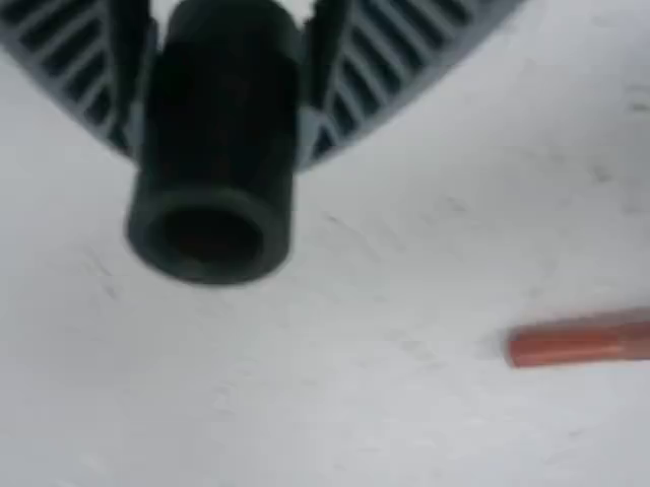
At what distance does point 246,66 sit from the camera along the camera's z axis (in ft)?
0.226

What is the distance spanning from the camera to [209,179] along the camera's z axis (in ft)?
0.209

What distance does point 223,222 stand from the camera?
77mm

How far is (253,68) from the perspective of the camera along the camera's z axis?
69 millimetres

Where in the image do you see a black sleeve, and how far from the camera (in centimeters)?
(215, 152), 6.4 centimeters

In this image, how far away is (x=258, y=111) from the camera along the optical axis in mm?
67

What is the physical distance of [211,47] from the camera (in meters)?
0.070

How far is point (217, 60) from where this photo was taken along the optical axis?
0.068 metres

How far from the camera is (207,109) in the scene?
0.214ft
